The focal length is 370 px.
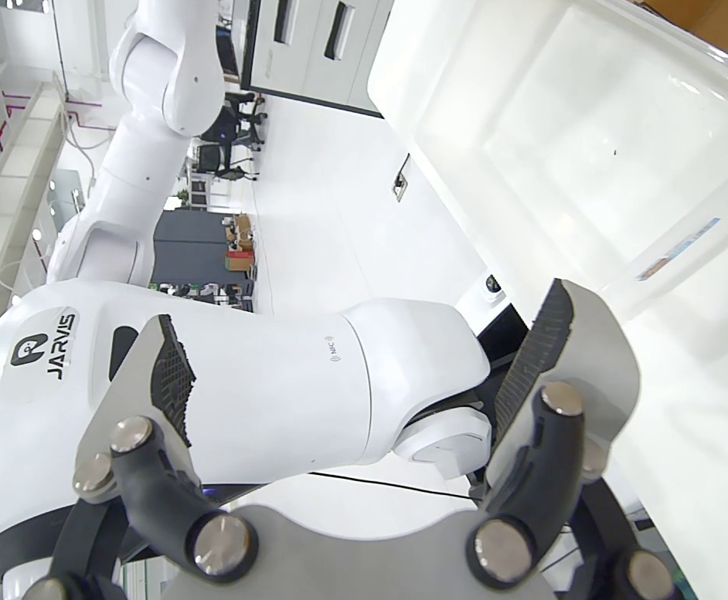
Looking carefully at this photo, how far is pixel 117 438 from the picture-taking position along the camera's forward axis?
0.254 feet

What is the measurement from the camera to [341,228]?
8.761 feet

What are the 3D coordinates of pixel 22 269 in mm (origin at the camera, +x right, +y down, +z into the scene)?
(-4173, -371, 4376)

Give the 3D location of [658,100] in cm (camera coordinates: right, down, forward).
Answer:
(24.5, -16.6, 28.8)

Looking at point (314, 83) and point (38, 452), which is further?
point (314, 83)

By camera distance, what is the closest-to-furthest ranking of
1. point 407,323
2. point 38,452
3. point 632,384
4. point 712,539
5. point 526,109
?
1. point 632,384
2. point 712,539
3. point 38,452
4. point 526,109
5. point 407,323

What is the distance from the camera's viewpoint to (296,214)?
137.51 inches

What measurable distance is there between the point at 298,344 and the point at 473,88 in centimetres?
36.7

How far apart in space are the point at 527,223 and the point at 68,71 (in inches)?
259.41

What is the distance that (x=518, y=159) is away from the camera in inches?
16.48

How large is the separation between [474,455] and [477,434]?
6.8 centimetres

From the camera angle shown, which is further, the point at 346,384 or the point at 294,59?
the point at 294,59

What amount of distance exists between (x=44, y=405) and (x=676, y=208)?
548 mm

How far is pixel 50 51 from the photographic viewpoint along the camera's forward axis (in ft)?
14.70

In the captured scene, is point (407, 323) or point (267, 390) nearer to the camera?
point (267, 390)

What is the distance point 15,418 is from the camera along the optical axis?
30.1cm

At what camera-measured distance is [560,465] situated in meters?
0.07

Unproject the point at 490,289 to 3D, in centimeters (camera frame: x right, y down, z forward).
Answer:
(30.3, -2.5, 91.1)

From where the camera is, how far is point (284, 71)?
34.79 inches

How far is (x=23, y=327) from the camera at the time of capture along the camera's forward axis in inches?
13.62

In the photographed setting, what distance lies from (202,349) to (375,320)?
8.86 inches

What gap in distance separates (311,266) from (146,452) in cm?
311.2

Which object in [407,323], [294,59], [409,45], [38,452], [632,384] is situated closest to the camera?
[632,384]
